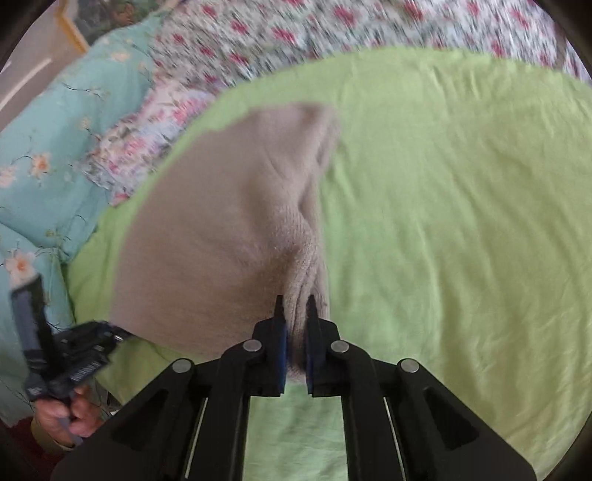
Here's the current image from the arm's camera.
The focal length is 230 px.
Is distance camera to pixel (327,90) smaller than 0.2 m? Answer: No
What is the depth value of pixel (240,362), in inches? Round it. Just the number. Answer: 3
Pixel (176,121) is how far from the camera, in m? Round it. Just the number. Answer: 0.49
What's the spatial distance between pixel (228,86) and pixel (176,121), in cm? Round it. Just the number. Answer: 18
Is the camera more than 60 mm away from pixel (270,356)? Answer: Yes
